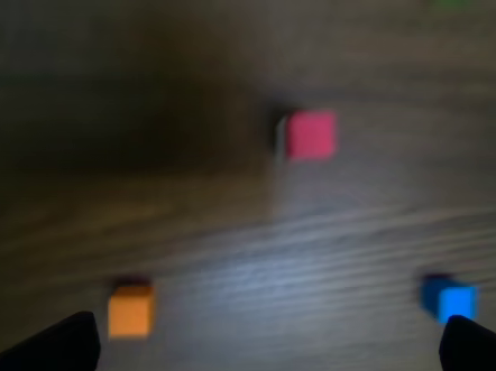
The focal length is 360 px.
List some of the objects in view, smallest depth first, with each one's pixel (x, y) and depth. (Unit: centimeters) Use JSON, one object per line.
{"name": "red cube", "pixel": [309, 135], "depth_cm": 21.9}
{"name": "orange cube", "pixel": [131, 308], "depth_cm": 24.8}
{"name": "blue cube", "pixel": [444, 297], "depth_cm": 27.0}

